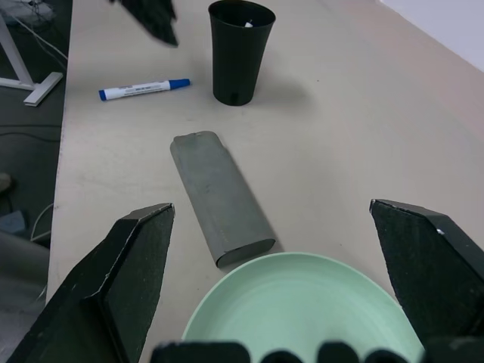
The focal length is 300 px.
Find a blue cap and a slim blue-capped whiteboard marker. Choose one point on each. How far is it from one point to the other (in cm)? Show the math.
Blue cap: at (175, 83), depth ~ 39.8 cm
Slim blue-capped whiteboard marker: at (110, 94), depth ~ 36.6 cm
Difference across the image ~ 7.8 cm
Depth difference = 39.8 - 36.6 = 3.2 cm
Total distance = sqrt(difference across the image**2 + depth difference**2) = sqrt(7.8**2 + 3.2**2) = 8.4 cm
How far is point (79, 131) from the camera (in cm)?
33.1
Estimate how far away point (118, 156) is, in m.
0.315
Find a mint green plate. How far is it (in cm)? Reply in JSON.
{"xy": [291, 302], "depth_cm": 22.8}
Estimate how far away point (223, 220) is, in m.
0.256
